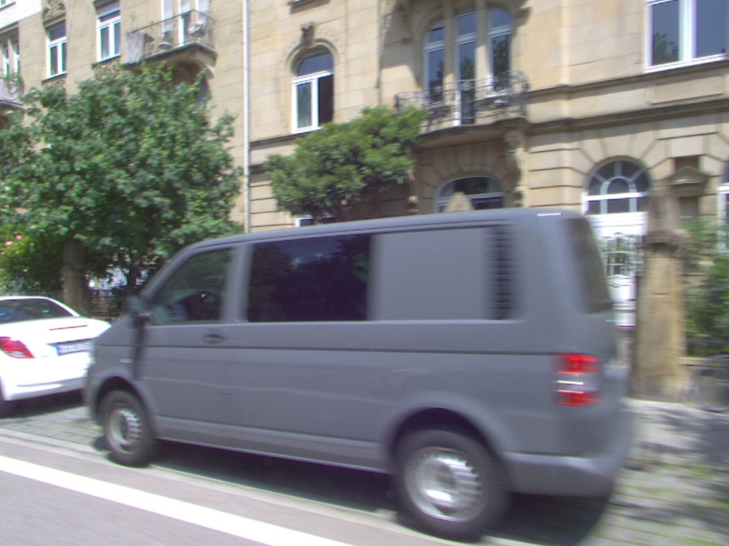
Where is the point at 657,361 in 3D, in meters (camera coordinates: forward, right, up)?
(7.09, 3.39, -0.99)

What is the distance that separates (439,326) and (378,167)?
9288mm

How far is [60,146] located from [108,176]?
1.31 meters

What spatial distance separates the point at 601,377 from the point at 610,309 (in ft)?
1.26

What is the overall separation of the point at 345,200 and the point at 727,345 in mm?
7741

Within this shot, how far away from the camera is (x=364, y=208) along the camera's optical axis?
51.9 ft

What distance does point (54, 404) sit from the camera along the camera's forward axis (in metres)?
7.55

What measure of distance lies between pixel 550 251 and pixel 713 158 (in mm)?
10576

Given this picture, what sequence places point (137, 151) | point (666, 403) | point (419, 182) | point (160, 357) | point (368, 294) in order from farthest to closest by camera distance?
1. point (419, 182)
2. point (137, 151)
3. point (666, 403)
4. point (160, 357)
5. point (368, 294)

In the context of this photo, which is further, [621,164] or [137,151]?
[621,164]

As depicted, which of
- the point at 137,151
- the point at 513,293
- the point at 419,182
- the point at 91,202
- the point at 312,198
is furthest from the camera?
the point at 419,182

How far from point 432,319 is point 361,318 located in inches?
17.4

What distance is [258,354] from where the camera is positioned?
429 cm

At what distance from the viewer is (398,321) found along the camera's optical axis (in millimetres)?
3773

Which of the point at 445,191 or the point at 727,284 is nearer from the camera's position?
the point at 727,284

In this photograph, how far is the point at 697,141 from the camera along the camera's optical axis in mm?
12173

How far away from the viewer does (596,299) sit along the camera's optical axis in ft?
11.3

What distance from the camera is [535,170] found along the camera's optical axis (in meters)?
13.5

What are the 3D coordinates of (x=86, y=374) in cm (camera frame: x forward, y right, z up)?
(534, -258, -90)

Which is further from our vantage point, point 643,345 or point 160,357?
point 643,345

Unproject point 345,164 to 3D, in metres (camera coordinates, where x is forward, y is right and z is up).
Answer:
(12.60, -0.41, 2.21)

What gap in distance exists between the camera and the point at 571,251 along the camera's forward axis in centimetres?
342

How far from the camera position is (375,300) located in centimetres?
387
